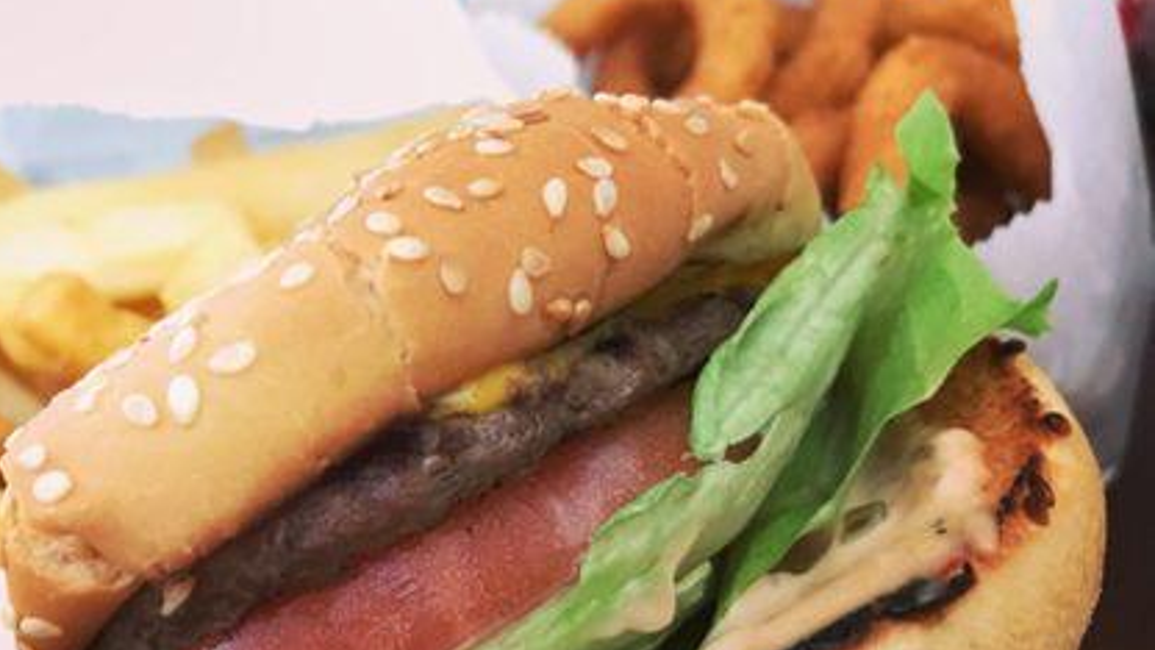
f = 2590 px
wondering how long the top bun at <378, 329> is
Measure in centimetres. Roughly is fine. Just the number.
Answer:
10
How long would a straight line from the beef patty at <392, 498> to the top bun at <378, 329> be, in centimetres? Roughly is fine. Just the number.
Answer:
2
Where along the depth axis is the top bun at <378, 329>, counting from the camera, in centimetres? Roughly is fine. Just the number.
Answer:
28
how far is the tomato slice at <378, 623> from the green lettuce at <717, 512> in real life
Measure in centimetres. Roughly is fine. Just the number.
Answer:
4
